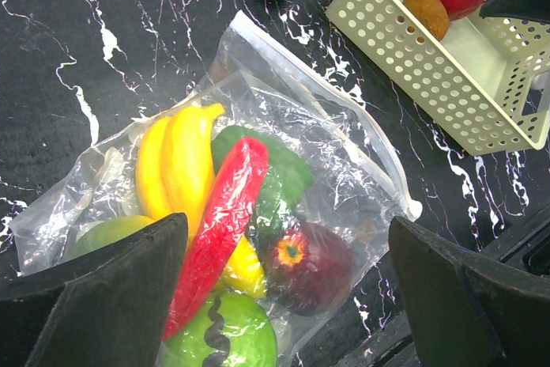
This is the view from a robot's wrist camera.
<question>Which way should a wrist camera swing, right or left, to re-center its view from the brown fruit at column 434, row 20 to the red chili at column 240, row 176?</question>
<answer>Left</answer>
<question>If the yellow banana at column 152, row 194 were turned to face toward the red chili at column 240, row 176, which way would it face in the image, right or left?</question>
<answer>Right</answer>
<question>If the gripper moved sideways into the yellow banana, which side of the gripper, right or left, would trail behind the contact, as the camera sees it?</question>
<answer>Right</answer>
<question>If you cut the picture in two and binned the half without the brown fruit at column 434, row 20, which half, right or left, did you bin?</question>
<answer>Left</answer>
